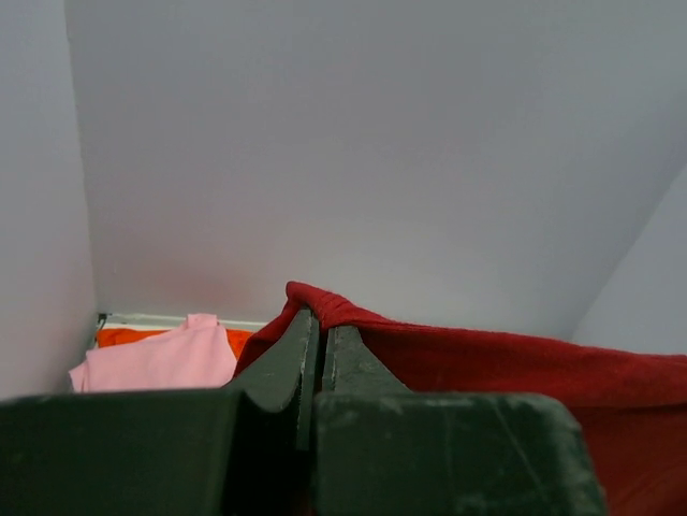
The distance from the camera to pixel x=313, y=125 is 0.72 m.
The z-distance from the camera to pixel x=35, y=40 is 0.51 m.
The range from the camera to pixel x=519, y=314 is 1.09 m.
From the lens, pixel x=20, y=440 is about 0.03 m away.
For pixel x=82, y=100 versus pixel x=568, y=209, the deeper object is pixel x=568, y=209.
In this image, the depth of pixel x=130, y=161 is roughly 0.71 m.
